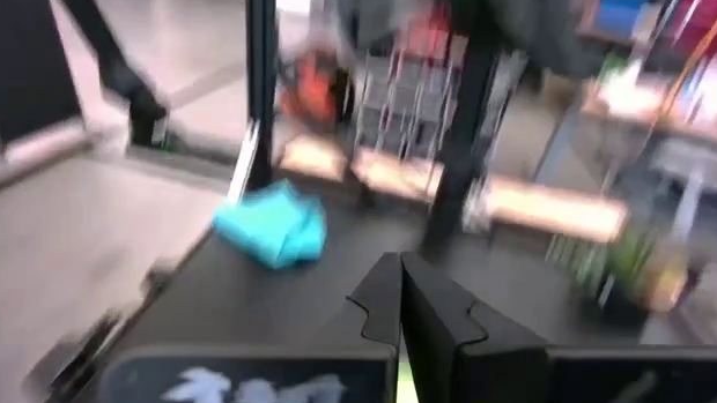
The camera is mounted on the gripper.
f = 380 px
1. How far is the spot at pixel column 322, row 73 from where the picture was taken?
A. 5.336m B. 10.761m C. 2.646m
C
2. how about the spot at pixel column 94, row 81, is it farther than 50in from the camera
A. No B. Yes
B
